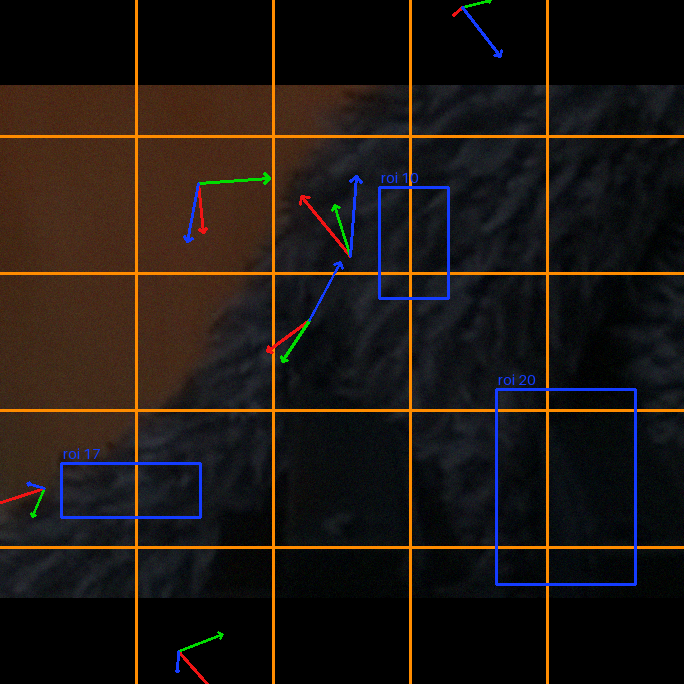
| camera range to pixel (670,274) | 96 millimetres |
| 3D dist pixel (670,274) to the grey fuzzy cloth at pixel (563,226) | 14 millimetres |
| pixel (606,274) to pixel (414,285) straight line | 15 millimetres |
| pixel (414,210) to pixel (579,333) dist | 16 millimetres |
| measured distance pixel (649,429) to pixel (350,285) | 25 millimetres |
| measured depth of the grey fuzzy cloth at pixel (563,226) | 87 millimetres |
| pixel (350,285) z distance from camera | 91 millimetres |
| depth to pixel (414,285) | 88 millimetres |
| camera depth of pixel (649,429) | 89 millimetres |
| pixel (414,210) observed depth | 89 millimetres |
